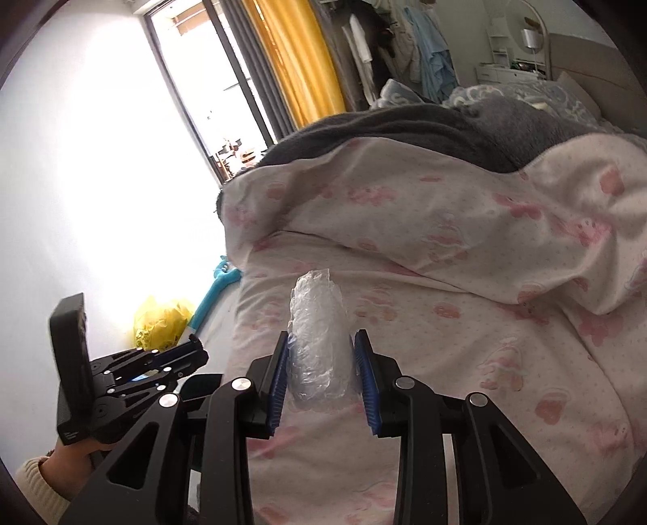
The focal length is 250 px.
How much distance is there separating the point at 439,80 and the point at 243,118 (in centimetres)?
198.2

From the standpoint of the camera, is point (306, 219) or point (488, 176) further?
point (306, 219)

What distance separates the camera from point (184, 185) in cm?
164.0

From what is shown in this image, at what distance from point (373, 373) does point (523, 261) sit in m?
0.229

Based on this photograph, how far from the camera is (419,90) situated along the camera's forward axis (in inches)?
58.85

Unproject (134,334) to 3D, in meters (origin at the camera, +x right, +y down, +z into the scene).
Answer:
(-0.850, 0.279, 0.858)

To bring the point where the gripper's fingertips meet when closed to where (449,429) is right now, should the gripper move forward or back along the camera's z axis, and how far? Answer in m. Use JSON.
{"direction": "back", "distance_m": 0.069}

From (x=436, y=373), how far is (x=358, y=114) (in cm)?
41.3

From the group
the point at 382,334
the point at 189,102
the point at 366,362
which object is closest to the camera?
the point at 366,362

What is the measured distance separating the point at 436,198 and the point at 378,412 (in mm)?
255

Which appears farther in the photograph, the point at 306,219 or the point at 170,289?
the point at 170,289

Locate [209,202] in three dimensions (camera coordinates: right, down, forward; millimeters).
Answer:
(-1005, -619, 1983)

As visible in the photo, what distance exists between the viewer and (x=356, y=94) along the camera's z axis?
1.473m

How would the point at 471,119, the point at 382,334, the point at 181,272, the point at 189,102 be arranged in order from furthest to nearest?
the point at 189,102 → the point at 181,272 → the point at 471,119 → the point at 382,334

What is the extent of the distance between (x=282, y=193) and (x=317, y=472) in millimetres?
357

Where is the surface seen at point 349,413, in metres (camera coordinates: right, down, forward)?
(0.023, 0.122, 0.189)

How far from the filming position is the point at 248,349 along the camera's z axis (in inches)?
11.06

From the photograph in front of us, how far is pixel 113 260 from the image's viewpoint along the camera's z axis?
890 mm

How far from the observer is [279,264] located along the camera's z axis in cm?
38.7

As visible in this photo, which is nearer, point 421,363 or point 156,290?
point 421,363

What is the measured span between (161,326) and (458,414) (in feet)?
3.680

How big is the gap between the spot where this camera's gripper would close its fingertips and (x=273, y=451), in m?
0.144

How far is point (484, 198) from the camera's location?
0.735ft

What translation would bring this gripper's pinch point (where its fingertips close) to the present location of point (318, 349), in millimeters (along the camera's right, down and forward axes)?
(-3, -2, -20)

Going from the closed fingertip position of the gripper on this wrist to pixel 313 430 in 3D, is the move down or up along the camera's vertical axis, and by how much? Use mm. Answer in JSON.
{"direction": "down", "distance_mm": 102}

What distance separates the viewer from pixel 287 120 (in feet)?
5.359

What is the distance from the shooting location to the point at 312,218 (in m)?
0.370
